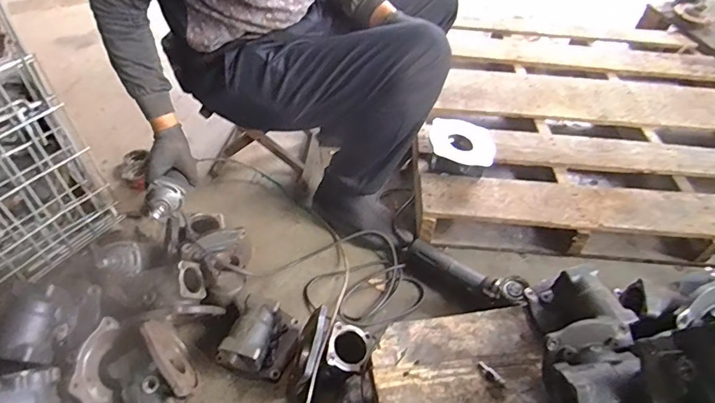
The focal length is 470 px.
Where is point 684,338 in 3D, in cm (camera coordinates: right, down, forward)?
(45.7, 19.2, 65.1)

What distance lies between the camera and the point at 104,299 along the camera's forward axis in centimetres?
86.8

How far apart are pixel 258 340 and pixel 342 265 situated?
11.33 inches

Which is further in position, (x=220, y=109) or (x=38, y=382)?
(x=220, y=109)

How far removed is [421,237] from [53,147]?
31.24 inches

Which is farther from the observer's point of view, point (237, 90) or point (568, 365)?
point (237, 90)

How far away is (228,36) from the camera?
3.006 ft

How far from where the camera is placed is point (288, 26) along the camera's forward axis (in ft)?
3.247

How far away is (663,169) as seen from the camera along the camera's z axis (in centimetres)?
130.4

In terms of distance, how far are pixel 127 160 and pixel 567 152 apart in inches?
47.62

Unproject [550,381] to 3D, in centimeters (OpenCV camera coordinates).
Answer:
(30.6, 28.6, 73.9)

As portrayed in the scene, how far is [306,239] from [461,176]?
422 mm

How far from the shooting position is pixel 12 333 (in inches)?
28.71

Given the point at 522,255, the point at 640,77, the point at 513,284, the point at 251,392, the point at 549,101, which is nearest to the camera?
the point at 251,392

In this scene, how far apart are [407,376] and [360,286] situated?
30.3 centimetres

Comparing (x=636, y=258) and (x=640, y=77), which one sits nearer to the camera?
(x=636, y=258)

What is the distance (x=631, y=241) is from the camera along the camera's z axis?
4.113 feet

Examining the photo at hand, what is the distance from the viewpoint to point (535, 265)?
116.8cm

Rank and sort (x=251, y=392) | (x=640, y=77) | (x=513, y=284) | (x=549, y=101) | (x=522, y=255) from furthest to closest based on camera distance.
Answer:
(x=640, y=77)
(x=549, y=101)
(x=522, y=255)
(x=513, y=284)
(x=251, y=392)

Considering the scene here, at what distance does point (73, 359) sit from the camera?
31.15 inches

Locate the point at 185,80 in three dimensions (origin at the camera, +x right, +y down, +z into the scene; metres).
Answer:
(-0.380, -0.268, 1.029)

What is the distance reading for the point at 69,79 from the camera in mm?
1581

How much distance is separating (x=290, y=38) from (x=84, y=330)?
67.7cm
